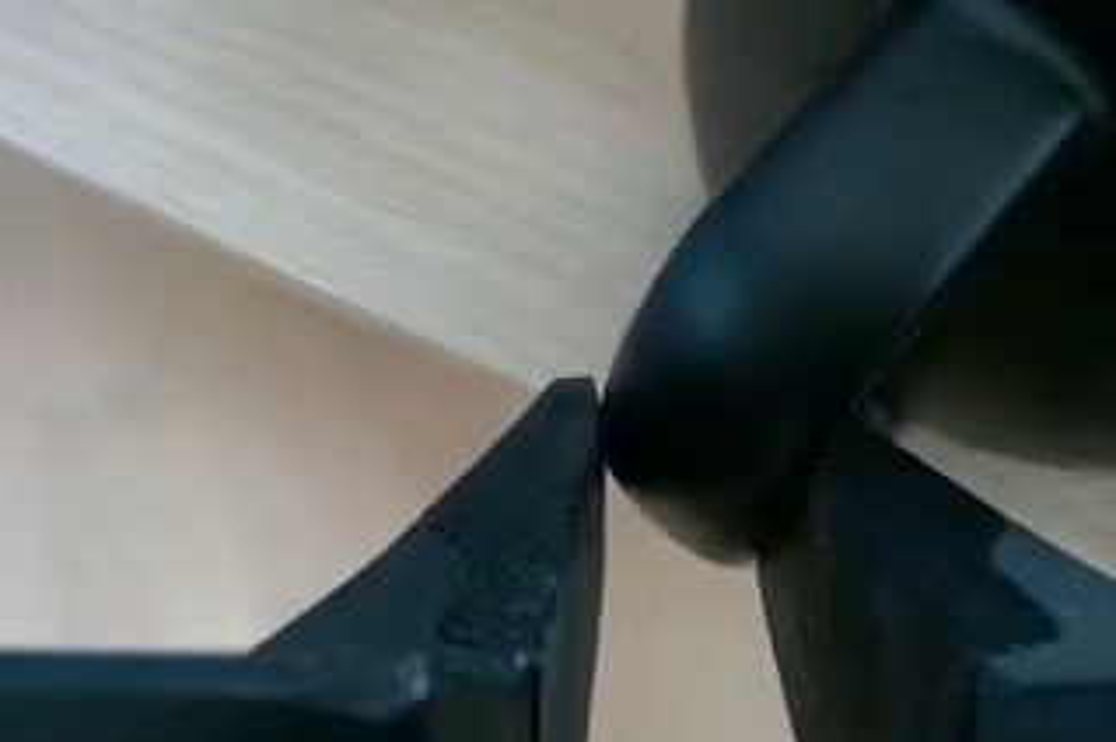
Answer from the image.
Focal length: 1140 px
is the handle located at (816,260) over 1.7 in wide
No.
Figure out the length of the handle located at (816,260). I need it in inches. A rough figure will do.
2
